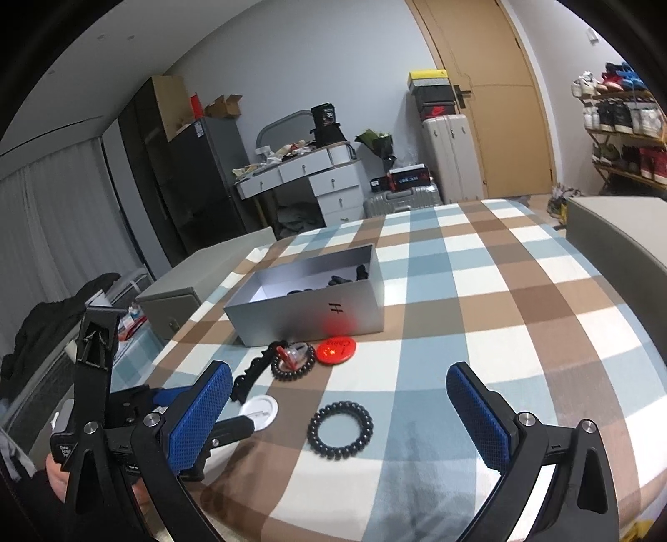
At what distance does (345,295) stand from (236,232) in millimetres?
2058

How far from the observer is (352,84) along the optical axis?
1.60m

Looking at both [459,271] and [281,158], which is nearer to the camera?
[459,271]

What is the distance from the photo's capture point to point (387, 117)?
171.4cm

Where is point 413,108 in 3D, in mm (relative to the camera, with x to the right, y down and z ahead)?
(582, -1441, 1624)

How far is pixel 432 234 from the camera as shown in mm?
450

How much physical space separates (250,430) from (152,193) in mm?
2940

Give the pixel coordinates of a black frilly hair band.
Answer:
(250, 375)

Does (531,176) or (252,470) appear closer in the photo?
(252,470)

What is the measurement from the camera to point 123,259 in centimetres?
236.0

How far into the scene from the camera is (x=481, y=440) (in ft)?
0.23

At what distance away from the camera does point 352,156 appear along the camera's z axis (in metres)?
1.68

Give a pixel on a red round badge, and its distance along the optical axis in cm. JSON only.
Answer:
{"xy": [336, 349], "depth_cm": 25.5}

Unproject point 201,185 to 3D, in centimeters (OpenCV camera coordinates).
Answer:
(-120.2, -89.3, 186.1)

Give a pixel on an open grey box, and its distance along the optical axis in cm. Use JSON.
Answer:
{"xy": [309, 309], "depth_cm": 26.6}

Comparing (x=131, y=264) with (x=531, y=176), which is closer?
(x=531, y=176)

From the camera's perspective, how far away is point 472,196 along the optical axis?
1.45m

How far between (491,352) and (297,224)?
6.652 feet

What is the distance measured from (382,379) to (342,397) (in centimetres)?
3.7

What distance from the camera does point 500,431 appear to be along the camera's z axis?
5.9cm

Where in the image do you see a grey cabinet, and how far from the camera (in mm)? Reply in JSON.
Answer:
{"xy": [184, 300], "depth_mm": 530}

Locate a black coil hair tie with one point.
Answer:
[293, 362]
